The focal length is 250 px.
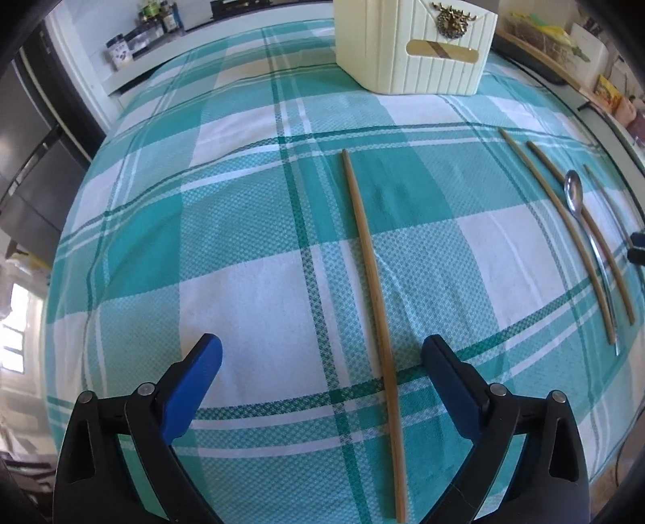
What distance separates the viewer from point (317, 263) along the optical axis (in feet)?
0.437

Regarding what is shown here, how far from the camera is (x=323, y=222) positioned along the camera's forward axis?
0.144m

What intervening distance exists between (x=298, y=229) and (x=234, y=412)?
0.348 ft

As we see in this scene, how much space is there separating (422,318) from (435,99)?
231 millimetres

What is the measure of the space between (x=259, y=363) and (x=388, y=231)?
0.330ft

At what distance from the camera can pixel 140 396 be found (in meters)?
0.060

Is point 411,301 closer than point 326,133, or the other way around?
point 411,301

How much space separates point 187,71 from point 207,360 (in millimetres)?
496

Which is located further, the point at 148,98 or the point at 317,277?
the point at 148,98

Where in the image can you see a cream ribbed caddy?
[415, 48]

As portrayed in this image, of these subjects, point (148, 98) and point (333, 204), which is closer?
point (333, 204)

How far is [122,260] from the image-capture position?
144mm

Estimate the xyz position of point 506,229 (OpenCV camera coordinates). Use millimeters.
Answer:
(128, -26, 135)

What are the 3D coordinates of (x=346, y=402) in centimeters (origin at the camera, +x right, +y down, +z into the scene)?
(1.2, 6.4, 10.4)

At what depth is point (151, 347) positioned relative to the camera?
118 millimetres

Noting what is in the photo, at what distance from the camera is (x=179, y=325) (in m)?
0.124

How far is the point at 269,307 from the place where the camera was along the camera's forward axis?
4.93 inches

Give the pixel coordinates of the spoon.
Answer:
[575,193]

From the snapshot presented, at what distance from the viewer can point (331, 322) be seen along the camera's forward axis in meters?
0.120
